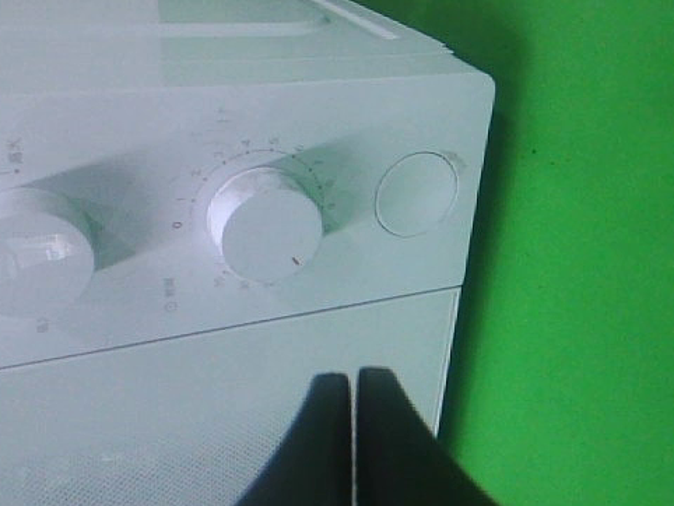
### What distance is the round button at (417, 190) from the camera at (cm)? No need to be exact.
Somewhere near 26 centimetres.

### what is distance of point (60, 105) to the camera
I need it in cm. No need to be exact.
The depth is 20 centimetres.

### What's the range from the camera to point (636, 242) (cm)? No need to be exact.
Looks like 21 centimetres.

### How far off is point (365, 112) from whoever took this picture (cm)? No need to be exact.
Looks like 23 centimetres.

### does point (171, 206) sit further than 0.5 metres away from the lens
No.

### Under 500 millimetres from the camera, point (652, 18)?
Yes.

